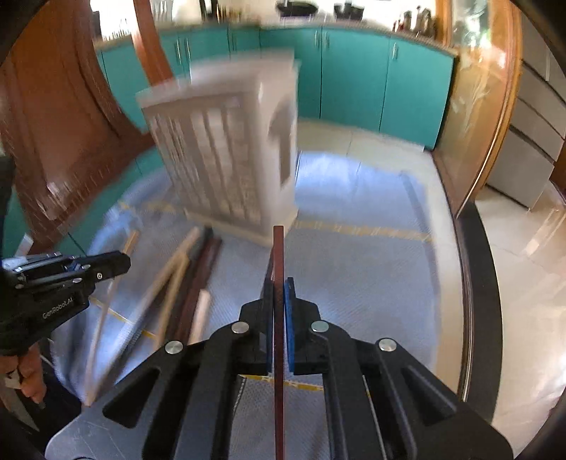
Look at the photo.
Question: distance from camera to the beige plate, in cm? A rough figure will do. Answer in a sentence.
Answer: I'd need a view that shows the beige plate, and this one doesn't.

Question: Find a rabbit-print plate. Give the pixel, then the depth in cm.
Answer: This photo doesn't show any rabbit-print plate.

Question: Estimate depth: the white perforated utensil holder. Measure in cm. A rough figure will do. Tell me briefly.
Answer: 17 centimetres.

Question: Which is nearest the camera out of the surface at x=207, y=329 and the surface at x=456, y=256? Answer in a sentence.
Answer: The surface at x=207, y=329 is nearer the lens.

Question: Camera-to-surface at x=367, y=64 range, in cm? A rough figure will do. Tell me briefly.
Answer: Depth: 95 centimetres.

